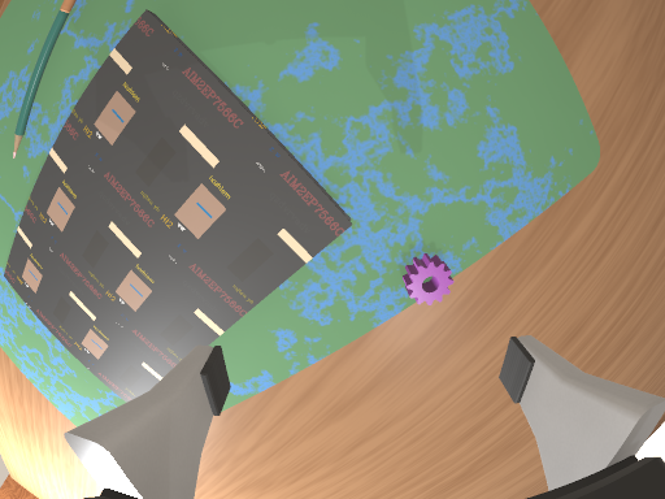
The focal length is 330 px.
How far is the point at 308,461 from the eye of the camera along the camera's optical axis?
256 millimetres

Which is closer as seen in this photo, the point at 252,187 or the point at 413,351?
the point at 252,187

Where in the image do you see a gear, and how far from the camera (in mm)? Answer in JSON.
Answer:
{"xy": [430, 286], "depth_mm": 181}

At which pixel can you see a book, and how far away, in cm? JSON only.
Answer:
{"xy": [161, 215], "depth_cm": 16.0}

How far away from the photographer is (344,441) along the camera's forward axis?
0.244 meters

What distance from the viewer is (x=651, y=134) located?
0.150m

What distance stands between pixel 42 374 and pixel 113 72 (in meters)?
0.305

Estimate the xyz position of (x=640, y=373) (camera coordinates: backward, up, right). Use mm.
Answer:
(-239, -143, 355)

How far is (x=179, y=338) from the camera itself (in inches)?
7.45

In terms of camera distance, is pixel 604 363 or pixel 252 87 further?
pixel 604 363

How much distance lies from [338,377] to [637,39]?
12.99 inches

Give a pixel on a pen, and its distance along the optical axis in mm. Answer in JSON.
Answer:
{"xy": [40, 70], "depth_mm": 127}

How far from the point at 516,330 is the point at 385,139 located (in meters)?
0.161

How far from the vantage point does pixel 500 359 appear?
0.701 feet

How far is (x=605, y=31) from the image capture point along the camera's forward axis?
0.416 feet

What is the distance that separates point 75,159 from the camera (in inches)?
5.75

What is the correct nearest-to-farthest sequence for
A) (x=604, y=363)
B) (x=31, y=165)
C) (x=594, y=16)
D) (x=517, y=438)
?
(x=594, y=16) → (x=31, y=165) → (x=604, y=363) → (x=517, y=438)

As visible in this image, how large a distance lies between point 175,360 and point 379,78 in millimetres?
211

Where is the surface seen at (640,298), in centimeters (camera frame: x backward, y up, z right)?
(-20.0, -4.4, 27.6)

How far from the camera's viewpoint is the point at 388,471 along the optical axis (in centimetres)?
26.5
